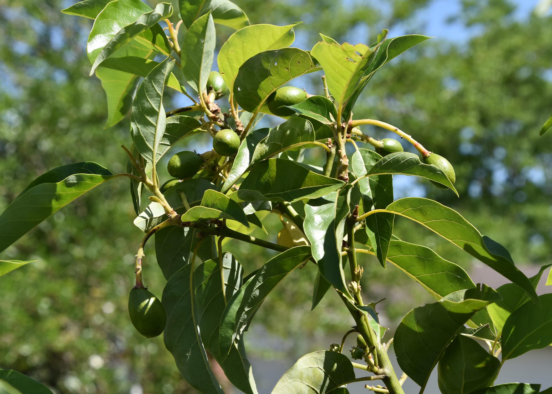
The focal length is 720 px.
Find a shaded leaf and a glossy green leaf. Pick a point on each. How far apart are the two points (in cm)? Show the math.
Shaded leaf: pixel (255, 296), depth: about 65.0 cm
Glossy green leaf: pixel (462, 236), depth: about 62.9 cm
Gap in the image plane: about 18.9 cm
Depth gap = 65.0 - 62.9 = 2.1 cm
Total distance = sqrt(gap in the image plane^2 + depth gap^2) = sqrt(18.9^2 + 2.1^2) = 19.0 cm
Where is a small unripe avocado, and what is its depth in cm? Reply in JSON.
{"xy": [146, 313], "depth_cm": 68.2}
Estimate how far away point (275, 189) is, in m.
0.654
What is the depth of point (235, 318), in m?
0.641
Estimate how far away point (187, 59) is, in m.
0.723
